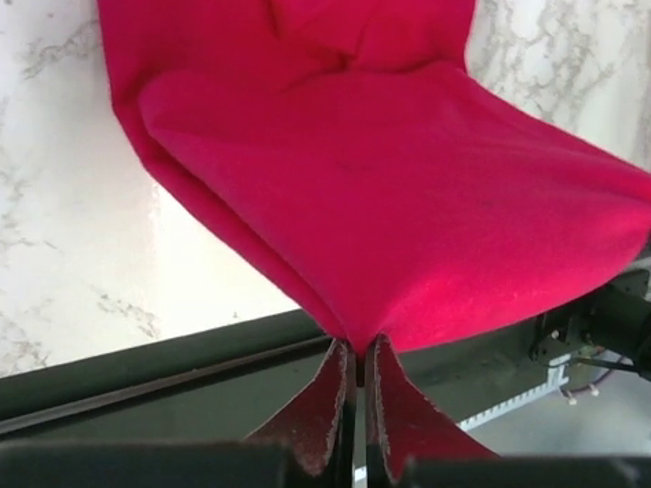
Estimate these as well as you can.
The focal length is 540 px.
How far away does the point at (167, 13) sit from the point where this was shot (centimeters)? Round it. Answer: About 26 cm.
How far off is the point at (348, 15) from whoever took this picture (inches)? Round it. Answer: About 12 in.
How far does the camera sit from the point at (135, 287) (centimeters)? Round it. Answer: About 30 cm.
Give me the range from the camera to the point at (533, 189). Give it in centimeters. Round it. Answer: About 22 cm.
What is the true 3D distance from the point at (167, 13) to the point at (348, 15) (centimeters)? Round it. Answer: About 10 cm.
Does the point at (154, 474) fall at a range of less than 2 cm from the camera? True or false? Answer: False.
